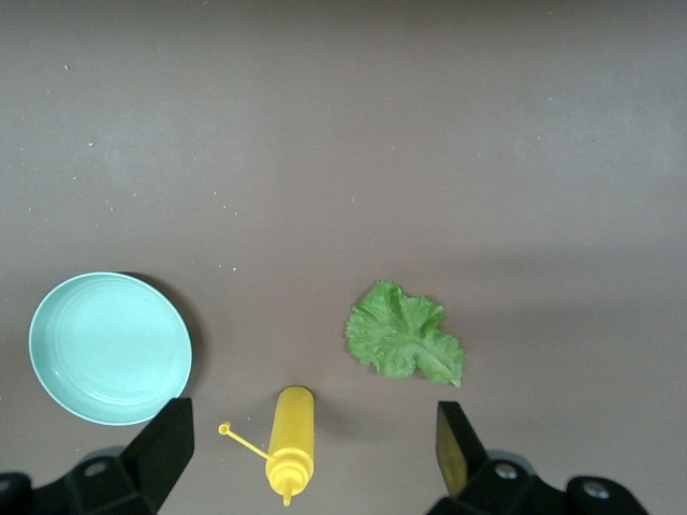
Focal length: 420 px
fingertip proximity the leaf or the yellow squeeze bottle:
The yellow squeeze bottle.
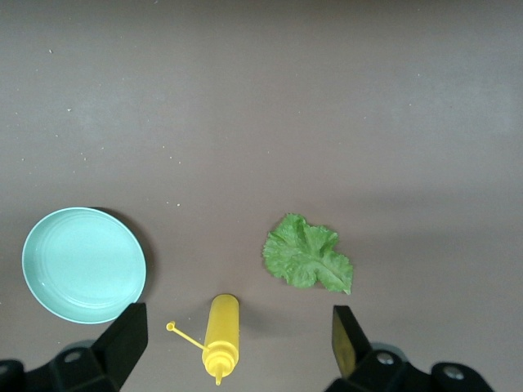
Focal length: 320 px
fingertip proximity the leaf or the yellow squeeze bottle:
The yellow squeeze bottle.
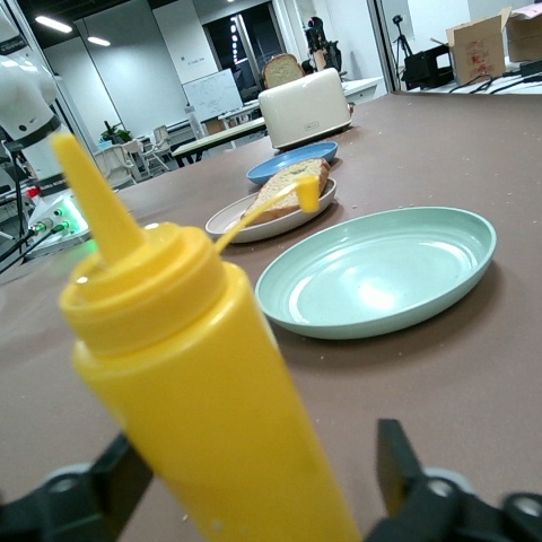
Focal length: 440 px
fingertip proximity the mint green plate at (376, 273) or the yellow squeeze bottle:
The yellow squeeze bottle.
